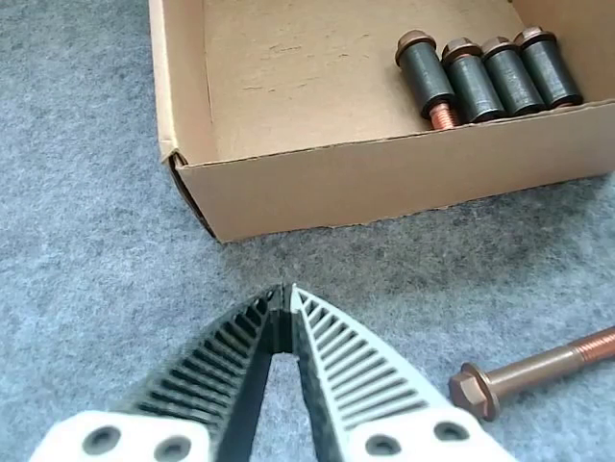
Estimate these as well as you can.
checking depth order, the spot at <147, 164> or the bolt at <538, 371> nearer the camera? The bolt at <538, 371>
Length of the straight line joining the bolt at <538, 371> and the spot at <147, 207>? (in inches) 6.6 inches
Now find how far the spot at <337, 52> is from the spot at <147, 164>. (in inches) 4.4 inches
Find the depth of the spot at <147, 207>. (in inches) 7.7 inches
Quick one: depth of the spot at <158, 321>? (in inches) 6.8 inches
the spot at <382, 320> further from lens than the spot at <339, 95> Nope
